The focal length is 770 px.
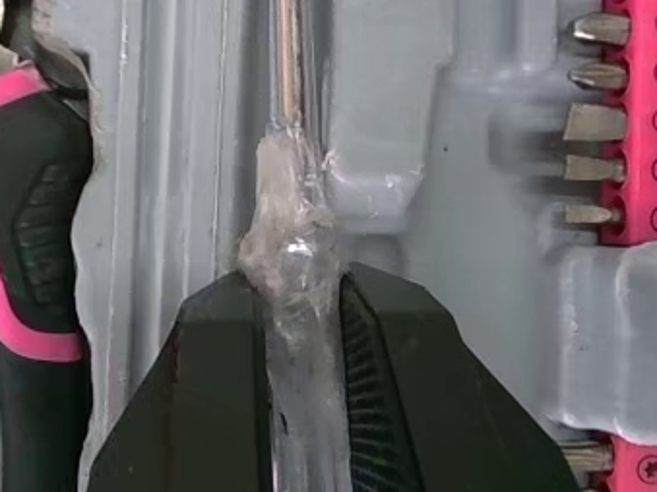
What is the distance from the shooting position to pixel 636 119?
12.3 centimetres

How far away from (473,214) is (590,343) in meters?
0.03

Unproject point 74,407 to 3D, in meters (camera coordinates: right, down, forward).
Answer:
(-0.039, 0.025, 0.114)

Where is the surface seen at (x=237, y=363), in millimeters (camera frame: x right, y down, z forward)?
(-9, 12, 74)

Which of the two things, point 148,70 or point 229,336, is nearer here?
point 229,336

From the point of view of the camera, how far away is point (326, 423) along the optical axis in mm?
101

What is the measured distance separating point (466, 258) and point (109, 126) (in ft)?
0.20

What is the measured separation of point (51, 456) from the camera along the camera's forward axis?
0.370 feet

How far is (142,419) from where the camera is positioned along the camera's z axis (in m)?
0.07

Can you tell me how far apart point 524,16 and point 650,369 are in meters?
0.06

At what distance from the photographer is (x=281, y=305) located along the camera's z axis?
0.332ft

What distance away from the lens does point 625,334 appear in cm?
12.1

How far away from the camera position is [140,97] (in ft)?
0.37

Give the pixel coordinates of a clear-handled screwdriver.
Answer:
(281, 152)

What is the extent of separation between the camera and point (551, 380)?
127mm

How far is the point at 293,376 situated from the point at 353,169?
0.115ft

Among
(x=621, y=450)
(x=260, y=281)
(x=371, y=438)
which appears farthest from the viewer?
(x=621, y=450)

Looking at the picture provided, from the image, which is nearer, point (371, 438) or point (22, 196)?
point (371, 438)
